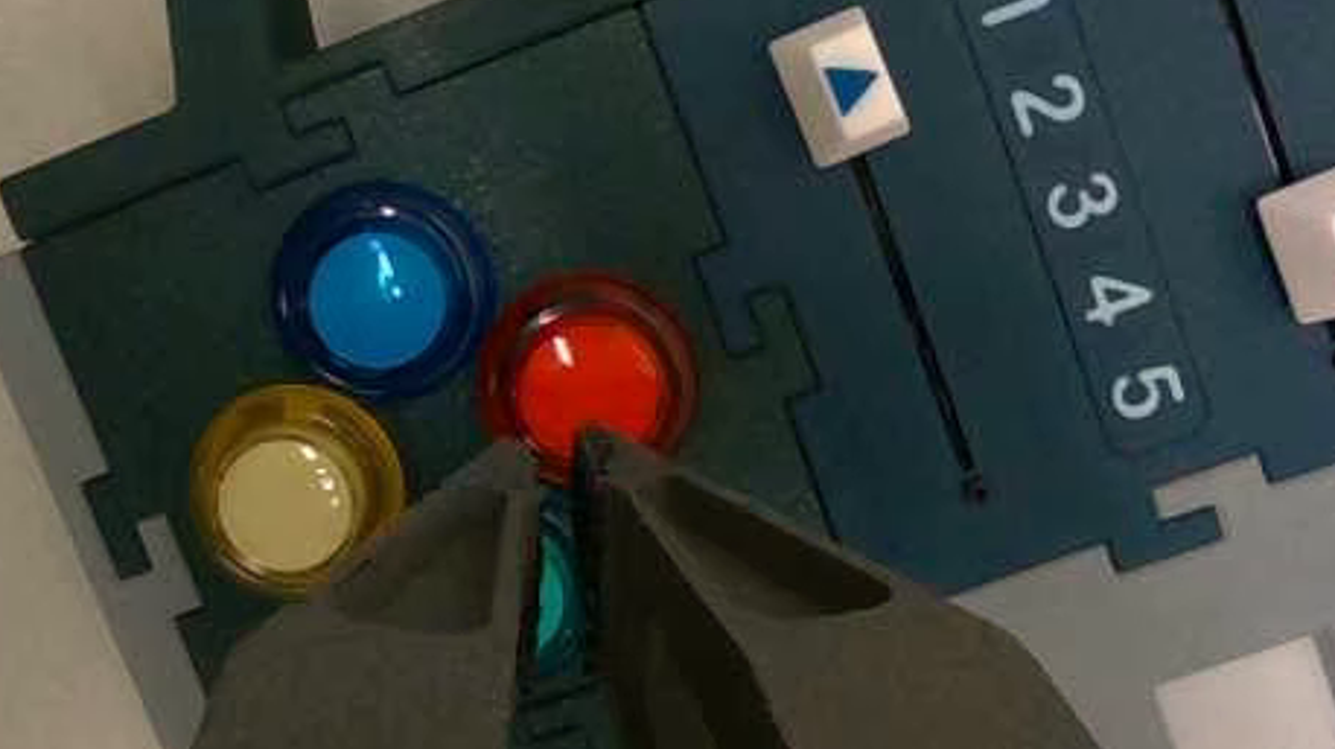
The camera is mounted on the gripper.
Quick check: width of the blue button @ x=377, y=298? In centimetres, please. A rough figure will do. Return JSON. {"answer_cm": 2}
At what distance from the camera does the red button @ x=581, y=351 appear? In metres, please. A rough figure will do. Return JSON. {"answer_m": 0.18}
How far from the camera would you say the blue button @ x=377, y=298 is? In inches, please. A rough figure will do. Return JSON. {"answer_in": 7}
